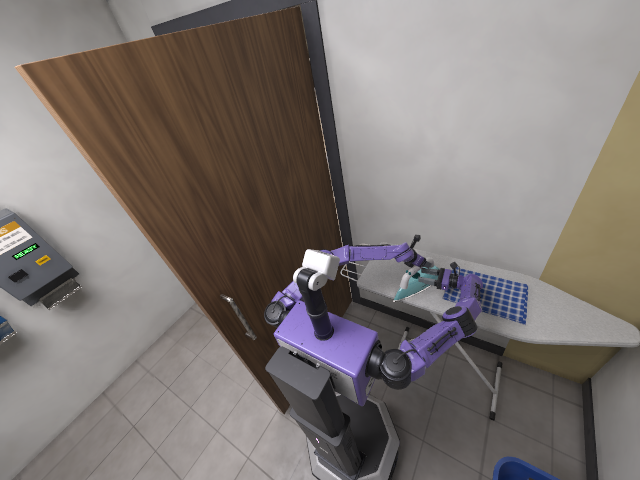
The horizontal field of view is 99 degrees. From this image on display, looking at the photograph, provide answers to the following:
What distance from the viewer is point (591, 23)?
2.641 ft

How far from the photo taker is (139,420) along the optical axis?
2.02 m

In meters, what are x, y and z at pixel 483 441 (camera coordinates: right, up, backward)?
(0.937, -1.155, -1.574)

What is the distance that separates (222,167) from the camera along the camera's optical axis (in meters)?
1.03

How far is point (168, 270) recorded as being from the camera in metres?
2.50

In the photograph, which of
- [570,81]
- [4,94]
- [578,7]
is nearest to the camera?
[578,7]

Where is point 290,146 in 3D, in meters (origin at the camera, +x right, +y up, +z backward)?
(-0.142, 0.450, -1.321)

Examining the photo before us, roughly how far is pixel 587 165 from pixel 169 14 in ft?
7.14

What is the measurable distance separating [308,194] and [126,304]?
1.87m

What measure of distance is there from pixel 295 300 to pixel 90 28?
2.15 metres

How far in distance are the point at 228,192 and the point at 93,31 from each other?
169.3 cm

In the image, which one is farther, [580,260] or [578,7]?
[580,260]

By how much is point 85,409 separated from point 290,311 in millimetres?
2332

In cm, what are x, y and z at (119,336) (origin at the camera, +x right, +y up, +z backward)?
(-165.8, -79.8, -227.0)

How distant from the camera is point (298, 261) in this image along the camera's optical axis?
1597 millimetres

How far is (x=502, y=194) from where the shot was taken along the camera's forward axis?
4.052 feet

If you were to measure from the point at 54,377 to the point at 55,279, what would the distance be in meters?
0.74

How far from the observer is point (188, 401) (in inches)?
81.25

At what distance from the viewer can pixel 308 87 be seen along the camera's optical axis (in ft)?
4.39

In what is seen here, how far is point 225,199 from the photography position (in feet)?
3.51

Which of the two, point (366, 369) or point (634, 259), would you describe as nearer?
point (366, 369)

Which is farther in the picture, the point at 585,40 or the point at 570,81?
the point at 570,81

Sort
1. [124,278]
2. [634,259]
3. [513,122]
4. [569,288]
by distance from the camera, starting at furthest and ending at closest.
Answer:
[124,278] → [569,288] → [634,259] → [513,122]
